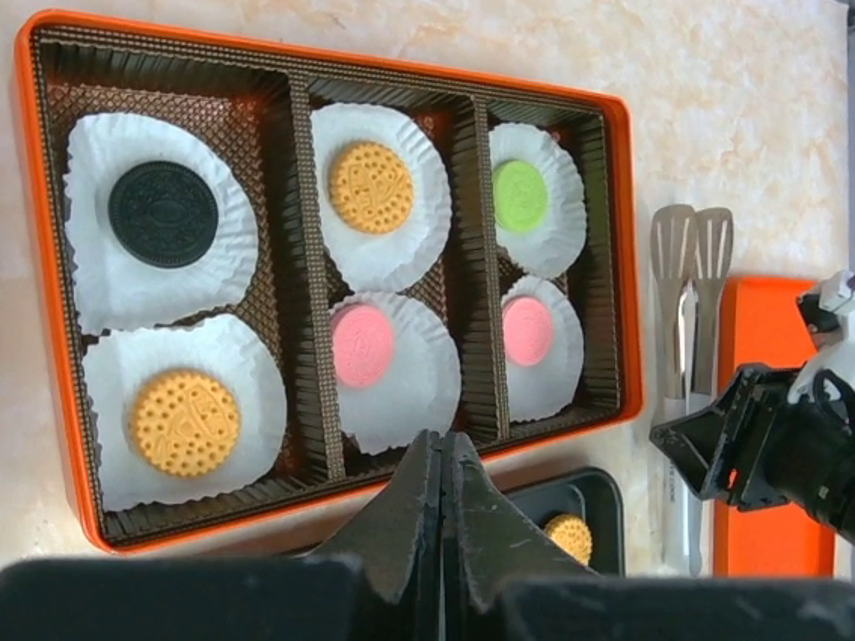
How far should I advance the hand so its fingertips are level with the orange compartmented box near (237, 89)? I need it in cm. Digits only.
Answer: 20.9
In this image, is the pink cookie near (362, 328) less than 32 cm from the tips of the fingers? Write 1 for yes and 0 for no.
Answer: 1
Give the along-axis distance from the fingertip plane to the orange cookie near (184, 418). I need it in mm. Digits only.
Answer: 89
